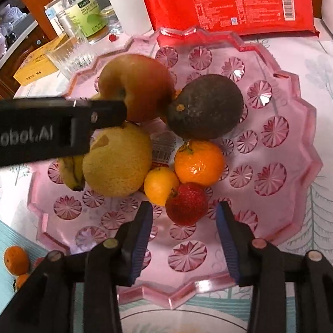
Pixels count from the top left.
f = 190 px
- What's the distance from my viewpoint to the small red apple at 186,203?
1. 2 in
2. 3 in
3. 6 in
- 3.
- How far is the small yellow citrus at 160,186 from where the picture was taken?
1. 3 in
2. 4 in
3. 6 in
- 3.
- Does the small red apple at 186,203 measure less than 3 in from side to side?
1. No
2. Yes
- 2.
